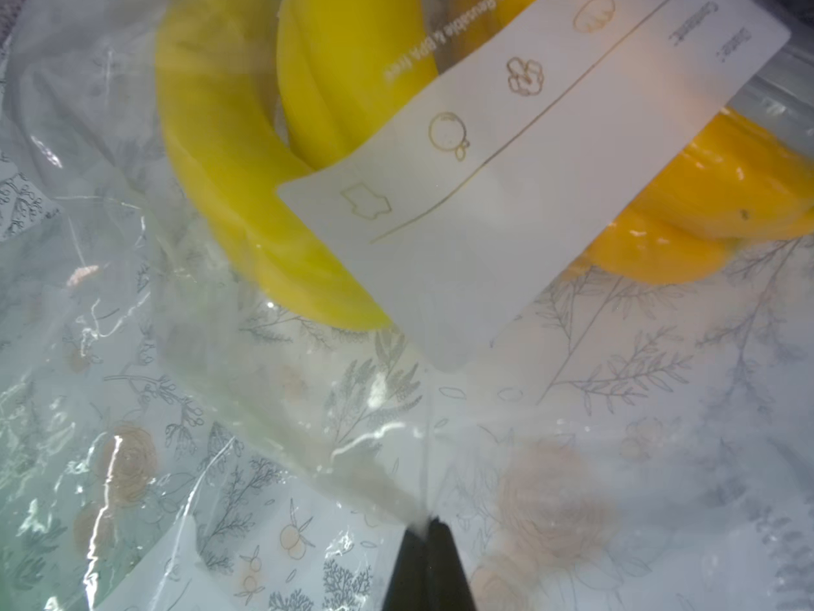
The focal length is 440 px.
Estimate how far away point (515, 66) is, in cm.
12.3
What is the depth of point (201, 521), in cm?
21.9
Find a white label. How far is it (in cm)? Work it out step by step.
Location: (463, 206)
Edge pixels: (476, 51), (621, 208)
Size in the image = √((621 - 476)² + (208 - 51)²) = 214 px
Real size ≈ 5.8 cm
Distance = focal length · real size / size in the image = 440 · 5.8 / 214 = 11.9 cm
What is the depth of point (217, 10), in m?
0.175
